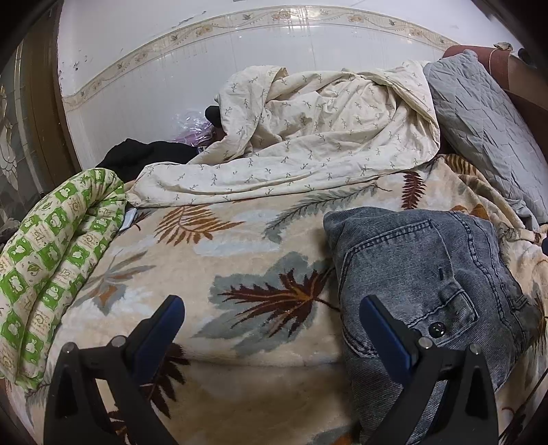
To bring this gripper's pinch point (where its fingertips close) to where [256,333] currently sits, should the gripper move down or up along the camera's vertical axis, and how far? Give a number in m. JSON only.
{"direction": "down", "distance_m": 0.054}

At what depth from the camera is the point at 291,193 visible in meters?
0.380

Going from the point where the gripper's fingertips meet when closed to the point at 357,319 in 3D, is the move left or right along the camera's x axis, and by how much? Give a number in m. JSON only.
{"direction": "right", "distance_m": 0.066}

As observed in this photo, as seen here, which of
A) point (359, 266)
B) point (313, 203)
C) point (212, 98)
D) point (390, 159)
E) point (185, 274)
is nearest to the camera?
point (359, 266)

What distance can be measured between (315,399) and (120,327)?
0.213 metres

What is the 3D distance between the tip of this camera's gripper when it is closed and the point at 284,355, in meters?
0.069

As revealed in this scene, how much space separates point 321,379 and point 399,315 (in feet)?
0.257

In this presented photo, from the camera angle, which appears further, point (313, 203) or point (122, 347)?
point (313, 203)

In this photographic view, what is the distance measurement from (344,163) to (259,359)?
37.9cm

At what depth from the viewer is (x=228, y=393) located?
129 mm

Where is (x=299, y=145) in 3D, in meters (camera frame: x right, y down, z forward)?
(0.068, -0.206, 0.449)

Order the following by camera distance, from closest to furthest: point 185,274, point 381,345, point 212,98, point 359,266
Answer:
point 381,345 → point 359,266 → point 185,274 → point 212,98

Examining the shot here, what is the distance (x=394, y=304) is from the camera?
0.138 meters

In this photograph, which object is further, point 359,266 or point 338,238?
point 338,238

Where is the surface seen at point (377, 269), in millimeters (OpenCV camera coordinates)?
(90, 29, 159)

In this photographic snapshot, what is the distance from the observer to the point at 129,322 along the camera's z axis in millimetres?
184

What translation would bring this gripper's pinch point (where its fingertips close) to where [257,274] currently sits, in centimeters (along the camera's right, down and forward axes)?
(-1.4, 1.1, 10.7)

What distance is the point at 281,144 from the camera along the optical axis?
454mm

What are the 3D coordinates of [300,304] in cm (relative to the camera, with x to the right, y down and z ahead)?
(3.0, 6.9, 19.7)

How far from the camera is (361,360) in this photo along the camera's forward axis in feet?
0.386

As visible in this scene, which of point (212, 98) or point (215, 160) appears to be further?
point (212, 98)

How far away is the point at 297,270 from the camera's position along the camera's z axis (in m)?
0.236

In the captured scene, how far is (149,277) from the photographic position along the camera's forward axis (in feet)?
0.801

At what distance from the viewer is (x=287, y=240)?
11.03 inches

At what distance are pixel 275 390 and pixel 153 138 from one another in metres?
0.985

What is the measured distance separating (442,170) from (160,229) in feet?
2.102

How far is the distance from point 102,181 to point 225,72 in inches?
24.18
